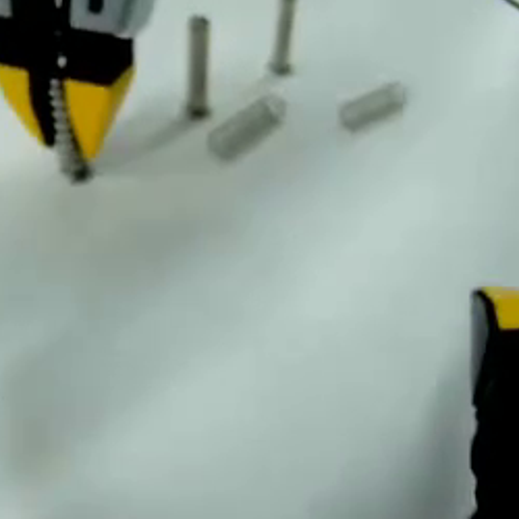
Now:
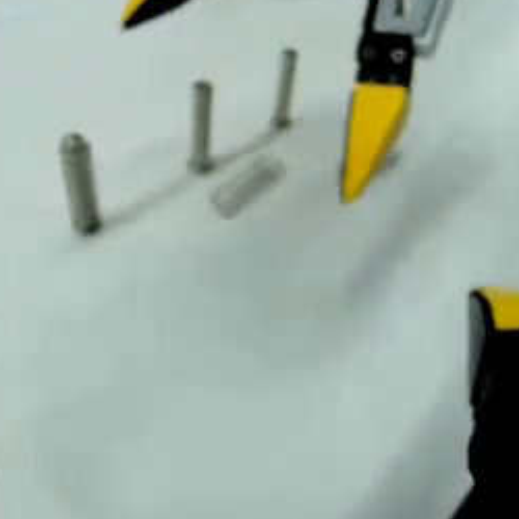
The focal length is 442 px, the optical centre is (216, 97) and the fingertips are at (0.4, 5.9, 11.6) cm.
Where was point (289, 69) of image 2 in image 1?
[287, 13]
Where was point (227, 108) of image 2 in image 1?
[224, 50]
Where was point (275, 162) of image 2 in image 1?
[275, 106]
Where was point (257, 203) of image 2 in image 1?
[258, 147]
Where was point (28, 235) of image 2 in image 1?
[19, 190]
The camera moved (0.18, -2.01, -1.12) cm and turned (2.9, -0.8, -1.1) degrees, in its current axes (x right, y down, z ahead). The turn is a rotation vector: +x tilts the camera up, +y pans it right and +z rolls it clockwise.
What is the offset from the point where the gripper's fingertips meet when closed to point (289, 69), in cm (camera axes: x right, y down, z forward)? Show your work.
Same point in image 1: (287, 13)
Lens distortion: small
Without the rotation = (287, 13) rotated by (-2.9, 0.8, 1.1) degrees = (294, 37)
Parallax in y = 37 − 69 = -32 px
Pixels from centre = 37 − 97 = -60 px
Depth = (focal length × move down − pixels from centre × move ahead) ÷ parallax = (442 × (-2.01) − (-60) × (-1.12)) ÷ (-32) = (-888.42 − 67.2) ÷ (-32) = -955.62 ÷ (-32) = 29.9 cm
Right of the camera = (x − centre x) × depth ÷ focal length = (289 − 216) × 29.9 ÷ 442 = 4.9 cm
Down from the camera = (y − centre y) × depth ÷ focal length = (69 − 97) × 29.9 ÷ 442 = -1.9 cm
From the fingertips = (right, down, depth) − fingertips = (4.9, -1.9, 29.9) − (0.4, 5.9, 11.6) = (4.5, -7.8, 18.3) cm
Between the fingers? no
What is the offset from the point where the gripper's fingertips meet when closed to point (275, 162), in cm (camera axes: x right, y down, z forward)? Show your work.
Same point in image 1: (275, 106)
Lens distortion: small
Without the rotation = (275, 106) rotated by (-2.9, 0.8, 1.1) degrees = (281, 130)
Parallax in y = 130 − 162 = -32 px
Pixels from centre = 130 − 97 = 33 px
Depth = (focal length × move down − pixels from centre × move ahead) ÷ parallax = (442 × (-2.01) − 33 × (-1.12)) ÷ (-32) = (-888.42 − (-36.96)) ÷ (-32) = -851.46 ÷ (-32) = 26.6 cm
Right of the camera = (x − centre x) × depth ÷ focal length = (275 − 216) × 26.6 ÷ 442 = 3.6 cm
Down from the camera = (y − centre y) × depth ÷ focal length = (162 − 97) × 26.6 ÷ 442 = 3.9 cm
From the fingertips = (right, down, depth) − fingertips = (3.6, 3.9, 26.6) − (0.4, 5.9, 11.6) = (3.2, -2.0, 15.0) cm
Between the fingers? no
